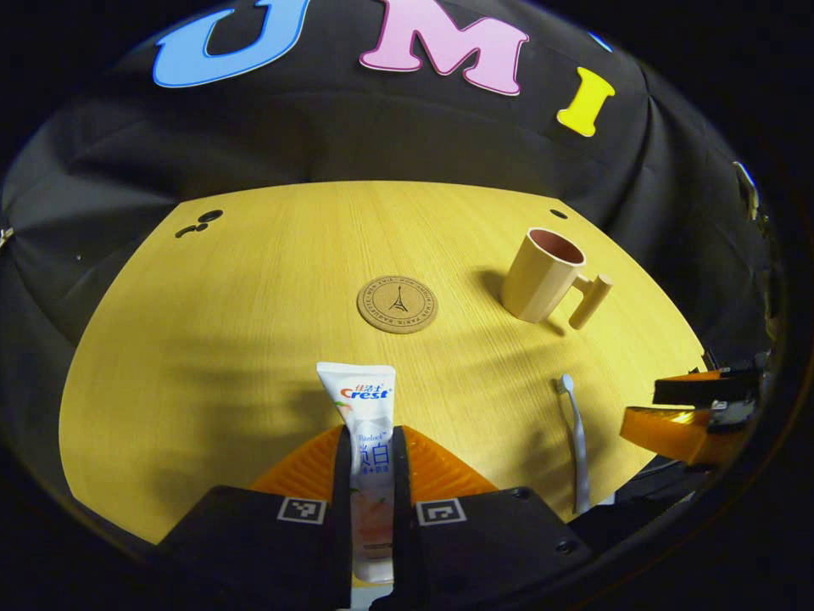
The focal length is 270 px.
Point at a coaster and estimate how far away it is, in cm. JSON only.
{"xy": [397, 302], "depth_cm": 30.8}
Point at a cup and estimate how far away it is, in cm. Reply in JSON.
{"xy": [551, 260], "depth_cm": 23.3}
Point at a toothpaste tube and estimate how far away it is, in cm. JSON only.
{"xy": [359, 384], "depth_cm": 13.0}
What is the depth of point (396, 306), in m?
0.304
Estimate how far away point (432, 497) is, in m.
0.070
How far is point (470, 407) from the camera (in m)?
0.223
